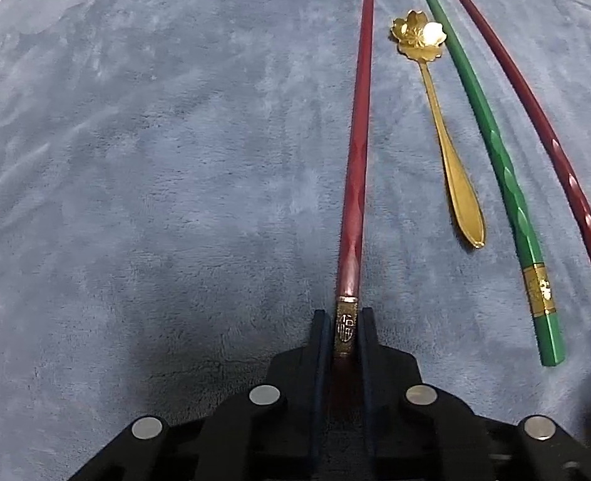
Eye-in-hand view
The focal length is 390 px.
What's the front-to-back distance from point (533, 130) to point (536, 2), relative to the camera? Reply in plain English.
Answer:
The distance from the camera to point (536, 2) minus the distance to point (533, 130) comes out to 3.5 centimeters.
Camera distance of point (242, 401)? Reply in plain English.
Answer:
The distance between the lens and point (242, 401) is 7.6 centimeters.
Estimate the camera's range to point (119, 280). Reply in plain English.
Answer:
The depth of point (119, 280) is 13.1 centimeters.
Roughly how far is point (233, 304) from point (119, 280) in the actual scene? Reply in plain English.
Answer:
Point (233, 304) and point (119, 280) are 4.5 centimeters apart.
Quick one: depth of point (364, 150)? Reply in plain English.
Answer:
Relative to the camera, point (364, 150) sits at a depth of 14.5 centimeters.
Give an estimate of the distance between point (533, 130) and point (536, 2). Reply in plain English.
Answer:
The straight-line distance between point (533, 130) and point (536, 2) is 12.5 centimeters.
